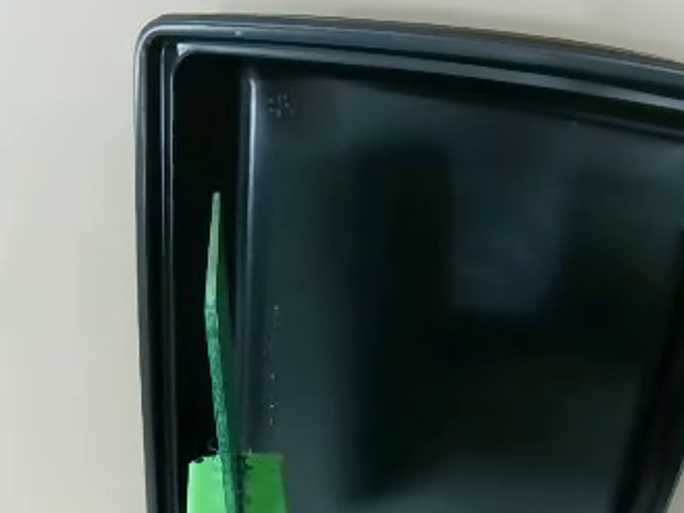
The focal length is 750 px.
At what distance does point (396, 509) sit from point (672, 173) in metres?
0.12

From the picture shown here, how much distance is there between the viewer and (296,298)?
20.4 centimetres

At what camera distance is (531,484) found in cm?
18.0

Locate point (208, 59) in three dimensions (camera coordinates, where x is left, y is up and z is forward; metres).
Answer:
(0.031, 0.048, 0.176)

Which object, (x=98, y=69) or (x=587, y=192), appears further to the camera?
(x=98, y=69)

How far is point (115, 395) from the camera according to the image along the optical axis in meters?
0.26

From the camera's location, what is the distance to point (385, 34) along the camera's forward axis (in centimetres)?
14.3

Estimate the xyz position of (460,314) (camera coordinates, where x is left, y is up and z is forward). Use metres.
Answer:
(-0.029, -0.014, 0.181)

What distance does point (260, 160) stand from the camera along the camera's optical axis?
0.20 metres

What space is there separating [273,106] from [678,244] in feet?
0.35

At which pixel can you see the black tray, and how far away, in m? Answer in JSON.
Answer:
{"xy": [487, 318], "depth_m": 0.177}

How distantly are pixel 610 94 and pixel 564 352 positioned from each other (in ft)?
0.21

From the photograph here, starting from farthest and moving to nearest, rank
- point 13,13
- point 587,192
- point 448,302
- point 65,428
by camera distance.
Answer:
point 65,428 > point 13,13 > point 448,302 > point 587,192

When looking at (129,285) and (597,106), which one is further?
(129,285)

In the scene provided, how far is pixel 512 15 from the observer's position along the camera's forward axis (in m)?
0.16

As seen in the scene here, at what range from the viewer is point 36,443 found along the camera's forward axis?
0.29 meters

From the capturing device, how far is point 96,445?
0.882ft

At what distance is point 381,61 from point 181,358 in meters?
0.10
